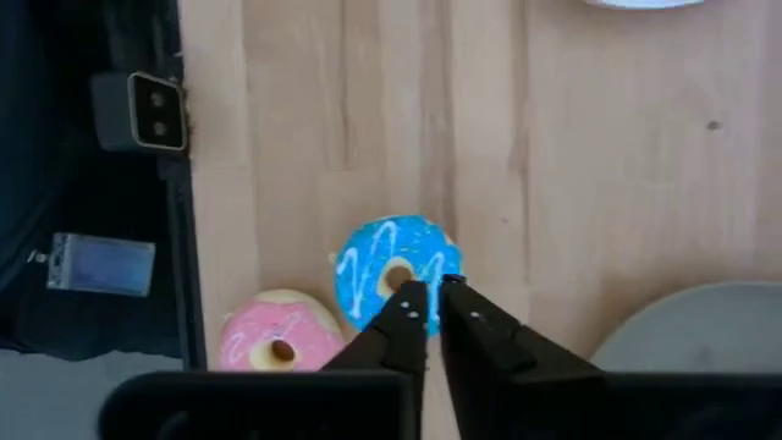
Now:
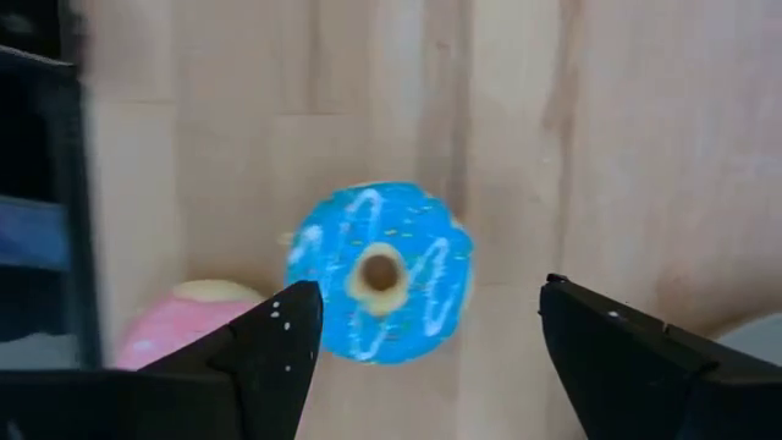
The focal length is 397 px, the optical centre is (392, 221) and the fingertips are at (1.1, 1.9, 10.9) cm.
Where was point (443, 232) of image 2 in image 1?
[440, 248]
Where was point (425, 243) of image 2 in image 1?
[429, 256]
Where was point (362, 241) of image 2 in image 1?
[385, 257]
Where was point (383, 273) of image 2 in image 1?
[400, 278]
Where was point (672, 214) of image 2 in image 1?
[607, 226]
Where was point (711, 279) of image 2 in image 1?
[640, 272]
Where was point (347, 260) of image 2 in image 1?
[375, 271]
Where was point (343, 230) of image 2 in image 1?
[372, 251]
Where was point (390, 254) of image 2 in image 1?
[405, 265]
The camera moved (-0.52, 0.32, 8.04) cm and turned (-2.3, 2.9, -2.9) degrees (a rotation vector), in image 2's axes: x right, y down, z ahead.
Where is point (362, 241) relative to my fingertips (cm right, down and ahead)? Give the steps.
Match in image 1: (385, 257)
Lens distortion: small
With the camera's turn undone = (385, 257) rotated by (2.3, -2.9, 2.9) degrees = (364, 240)
Shift in x = 364 - 362 = 2 px, too small to triangulate
Depth ~ 16.5 cm
Right of the camera = (x - centre x) * depth / focal length = (362 - 392) * 16.5 / 397 = -1.2 cm
Down from the camera = (y - centre y) * depth / focal length = (241 - 221) * 16.5 / 397 = 0.8 cm
Offset = (right, down, depth) - fingertips = (-1.2, 0.8, 16.5) - (1.1, 1.9, 10.9) = (-2.3, -1.1, 5.6) cm
Between the fingers? no
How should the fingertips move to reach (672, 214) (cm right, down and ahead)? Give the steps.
Match in image 1: (607, 226)
Lens distortion: small
With the camera's turn undone = (607, 226) rotated by (2.3, -2.9, 2.9) degrees = (582, 220)
Shift in x = 582 - 672 = -90 px
Pixels from centre = 582 - 392 = 190 px
Depth = (focal length * move right - pixels from centre * move ahead) / shift = (397 * (-0.52) - 190 * 8.04) / (-90) = (-206.44 - 1527.6) / (-90) = -1734.04 / (-90) = 19.3 cm
Right of the camera ~ 13.8 cm
Down from the camera ~ -0.4 cm
Offset = (right, down, depth) - fingertips = (13.8, -0.4, 19.3) - (1.1, 1.9, 10.9) = (12.7, -2.3, 8.4) cm
Between the fingers? no
